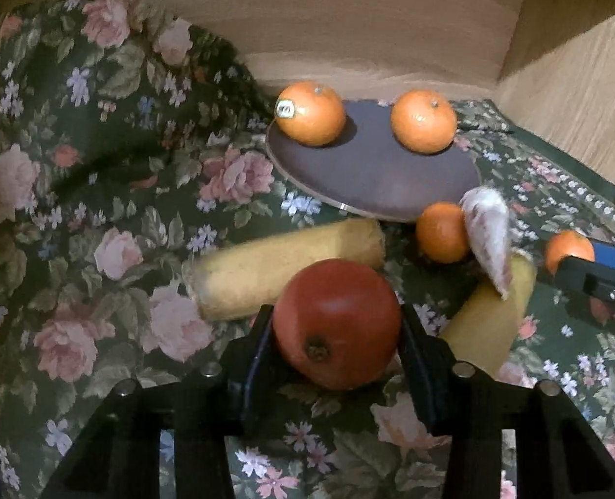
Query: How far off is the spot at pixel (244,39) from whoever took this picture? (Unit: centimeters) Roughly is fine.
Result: 27 cm.
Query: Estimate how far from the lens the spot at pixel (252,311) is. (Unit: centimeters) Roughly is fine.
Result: 14 cm.
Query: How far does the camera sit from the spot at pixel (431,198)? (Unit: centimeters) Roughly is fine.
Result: 23 cm.
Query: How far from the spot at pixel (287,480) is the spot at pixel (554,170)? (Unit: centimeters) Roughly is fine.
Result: 50 cm.
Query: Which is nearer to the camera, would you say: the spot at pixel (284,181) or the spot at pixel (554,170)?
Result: The spot at pixel (284,181).
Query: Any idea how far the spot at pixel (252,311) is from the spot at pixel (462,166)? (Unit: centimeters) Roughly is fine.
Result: 23 cm.
